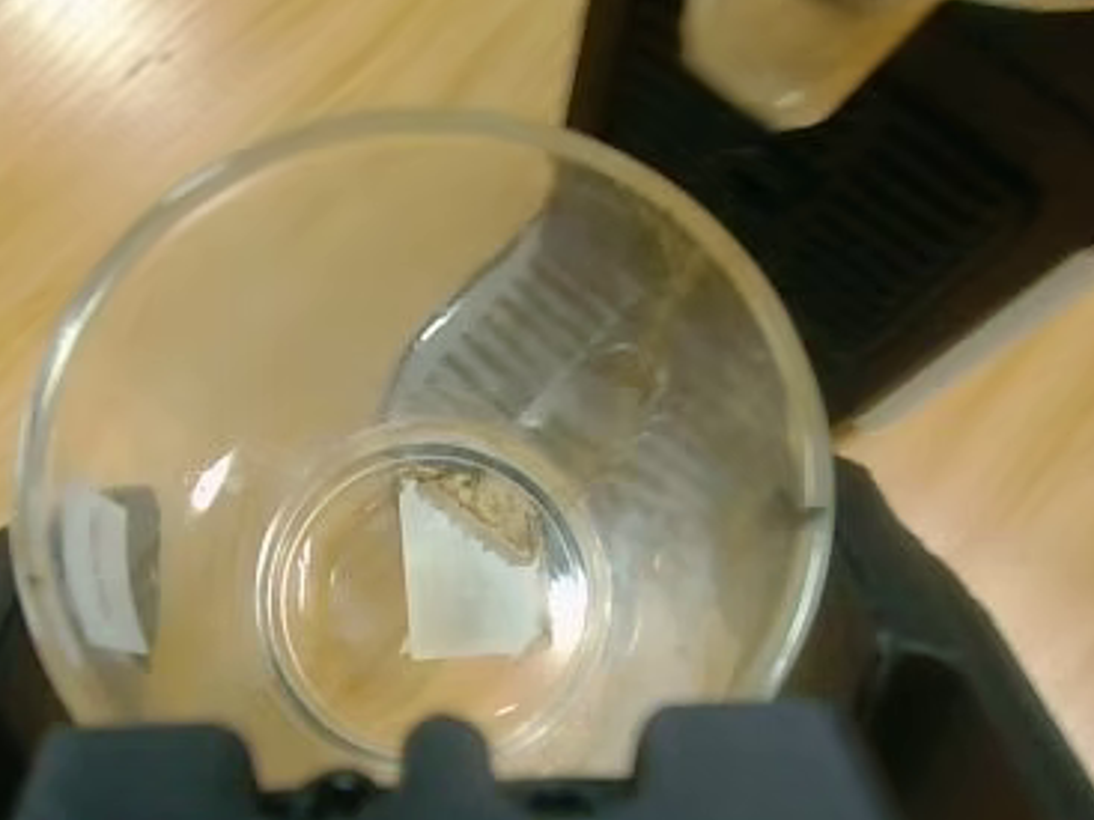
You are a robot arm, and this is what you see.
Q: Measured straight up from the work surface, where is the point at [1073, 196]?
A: ~116 mm
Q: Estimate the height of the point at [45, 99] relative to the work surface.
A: ~0 mm
